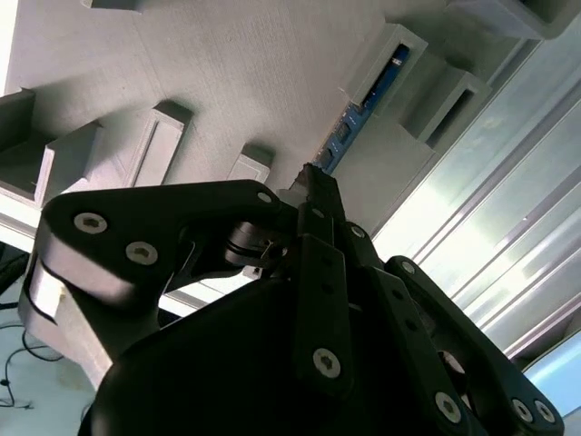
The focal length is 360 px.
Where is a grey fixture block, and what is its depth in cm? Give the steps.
Location: (168, 122)
Edges: (141, 140), (173, 155)
Apparent span = sqrt((173 - 141)^2 + (155 - 140)^2) = 35 px
Real span: about 1.7 cm
Distance from the camera = focal length * real span / apparent span = 360 * 1.7 / 35 = 17.5 cm
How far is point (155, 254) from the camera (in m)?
0.078
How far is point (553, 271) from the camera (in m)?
0.238
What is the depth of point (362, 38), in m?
0.166
